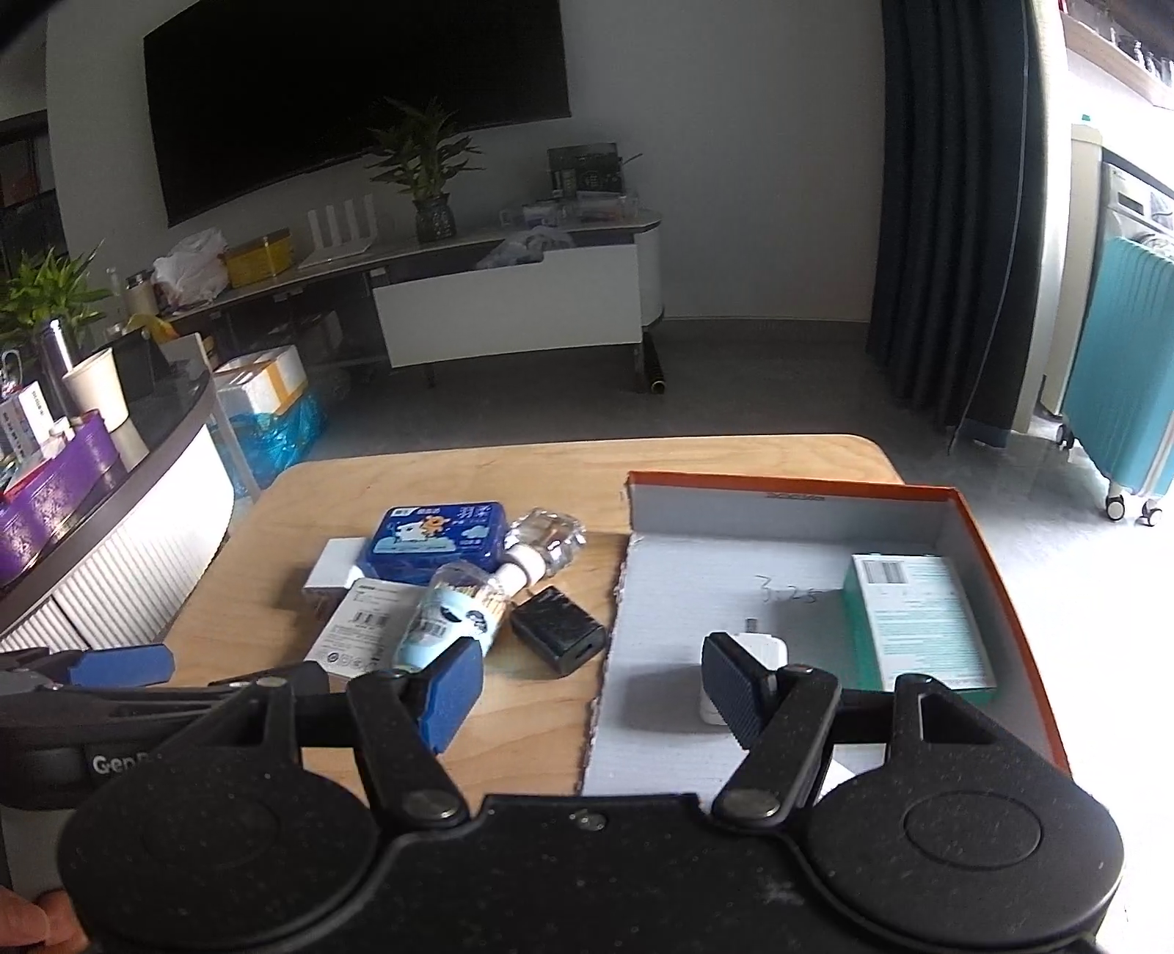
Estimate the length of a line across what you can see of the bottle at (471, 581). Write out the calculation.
Physical size ≈ 4.1 cm
Endpoints: (451, 562), (505, 613)
Size in the image = √((505 − 451)² + (613 − 562)²) = 74 px
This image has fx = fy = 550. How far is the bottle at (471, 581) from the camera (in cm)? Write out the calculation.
Depth = focal length × physical size ÷ size in the image = 550 × 4.1 ÷ 74 = 30.5 cm
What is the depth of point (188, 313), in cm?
117.6
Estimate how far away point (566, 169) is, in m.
1.25
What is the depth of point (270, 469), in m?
1.17
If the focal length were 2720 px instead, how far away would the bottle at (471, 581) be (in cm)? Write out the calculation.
Depth = focal length × physical size ÷ size in the image = 2720 × 4.1 ÷ 74 = 150.7 cm
